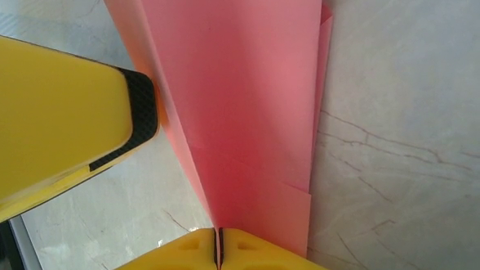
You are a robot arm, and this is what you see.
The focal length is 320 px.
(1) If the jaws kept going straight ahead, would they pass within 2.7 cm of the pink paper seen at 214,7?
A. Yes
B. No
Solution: B. No
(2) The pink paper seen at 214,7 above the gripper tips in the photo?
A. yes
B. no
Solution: A. yes
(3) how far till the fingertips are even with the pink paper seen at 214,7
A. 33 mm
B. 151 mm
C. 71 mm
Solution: A. 33 mm
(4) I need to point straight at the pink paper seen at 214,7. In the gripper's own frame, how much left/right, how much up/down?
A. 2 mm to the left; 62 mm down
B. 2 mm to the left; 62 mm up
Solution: B. 2 mm to the left; 62 mm up
